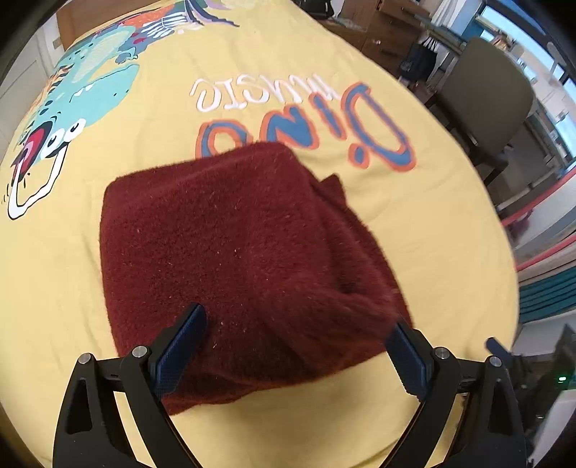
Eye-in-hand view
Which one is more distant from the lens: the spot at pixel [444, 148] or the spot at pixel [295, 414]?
the spot at pixel [444, 148]
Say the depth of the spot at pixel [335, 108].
0.334 metres
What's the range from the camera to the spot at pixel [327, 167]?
0.277 metres
